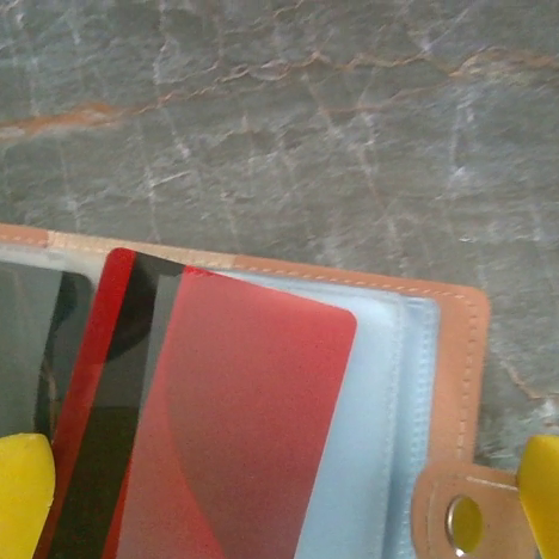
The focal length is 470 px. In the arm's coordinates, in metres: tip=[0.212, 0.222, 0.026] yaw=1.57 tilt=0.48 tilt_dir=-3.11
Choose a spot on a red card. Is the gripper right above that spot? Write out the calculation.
Red card: at (234, 430)
Going straight down, the gripper lands at: (288, 455)
Gap right in the image ≈ -0.011 m
Gap up in the image ≈ 0.005 m
Image right, in the arm's axes = (cos(yaw), sin(yaw)) = (cos(1.57), sin(1.57)) = (0.001, 1.000)
Image up, in the arm's axes = (-sin(yaw), cos(yaw)) = (-1.000, 0.001)
Move = gap right × image right + gap up × image up = -0.011 × (0.001, 1.000) + 0.005 × (-1.000, 0.001) = (-0.005, -0.011) m
New position = tip + move = (0.212, 0.222) + (-0.005, -0.011) = (0.207, 0.211) m
Distance to move = √((-0.005)² + (-0.011)²) = 0.012 m
Lined up (within 0.02 m)? 0.012 < 0.02, so yes
